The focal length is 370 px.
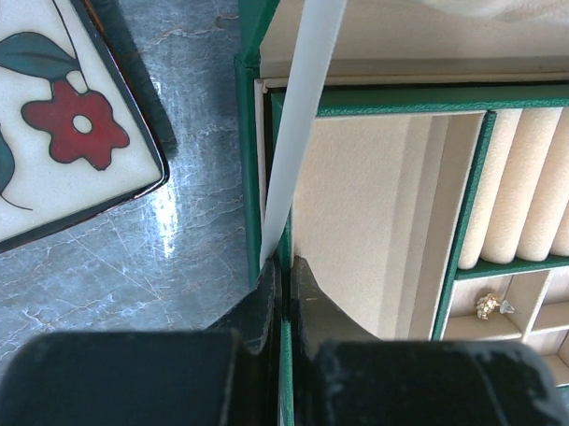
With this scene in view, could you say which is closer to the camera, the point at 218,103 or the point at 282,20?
the point at 282,20

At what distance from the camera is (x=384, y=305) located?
0.551 ft

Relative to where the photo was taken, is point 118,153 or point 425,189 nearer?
point 425,189

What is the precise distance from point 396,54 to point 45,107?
147mm

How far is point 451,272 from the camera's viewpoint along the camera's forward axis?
148mm

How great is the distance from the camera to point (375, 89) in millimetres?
127

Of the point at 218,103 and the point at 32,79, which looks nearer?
the point at 32,79

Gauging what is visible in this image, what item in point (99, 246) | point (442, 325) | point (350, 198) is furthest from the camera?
point (99, 246)

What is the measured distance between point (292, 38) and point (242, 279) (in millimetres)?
155

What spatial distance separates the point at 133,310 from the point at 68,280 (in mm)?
41

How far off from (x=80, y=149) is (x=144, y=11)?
0.068 meters

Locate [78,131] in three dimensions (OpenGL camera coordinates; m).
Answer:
(-0.092, 0.037, -0.165)

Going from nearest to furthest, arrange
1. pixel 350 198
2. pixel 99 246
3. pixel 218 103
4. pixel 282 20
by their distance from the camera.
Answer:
pixel 282 20 → pixel 350 198 → pixel 218 103 → pixel 99 246

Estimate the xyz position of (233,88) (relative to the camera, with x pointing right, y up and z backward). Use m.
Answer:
(-0.025, 0.062, -0.182)

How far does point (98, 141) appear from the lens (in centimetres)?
16.7

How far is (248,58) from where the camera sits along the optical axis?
0.400ft

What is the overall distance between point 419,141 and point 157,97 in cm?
12.3

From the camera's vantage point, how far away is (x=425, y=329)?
0.166 metres

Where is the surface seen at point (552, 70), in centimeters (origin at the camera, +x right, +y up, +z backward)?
(10.4, 5.5, -13.9)

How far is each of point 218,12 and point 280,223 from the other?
4.31 inches

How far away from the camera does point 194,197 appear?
8.05 inches

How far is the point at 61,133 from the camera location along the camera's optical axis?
0.542 ft

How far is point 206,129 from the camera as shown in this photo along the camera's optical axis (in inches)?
7.44
